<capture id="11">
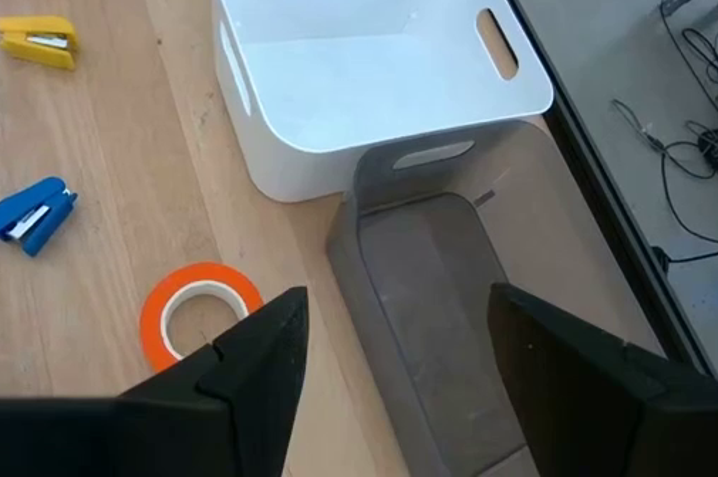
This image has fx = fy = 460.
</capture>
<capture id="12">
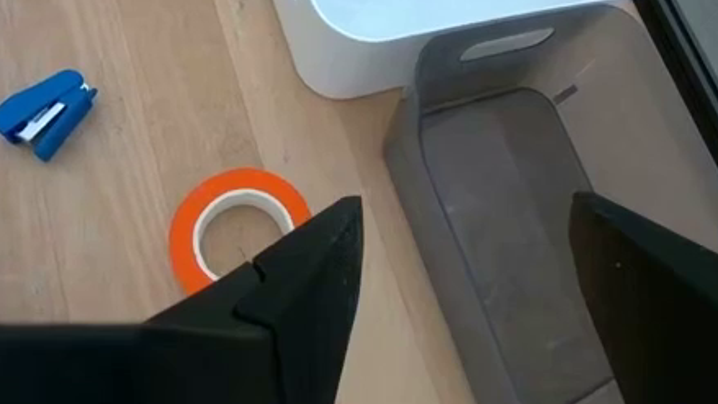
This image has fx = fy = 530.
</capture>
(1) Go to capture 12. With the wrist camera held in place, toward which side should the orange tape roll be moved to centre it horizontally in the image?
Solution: right
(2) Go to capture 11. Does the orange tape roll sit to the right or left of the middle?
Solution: left
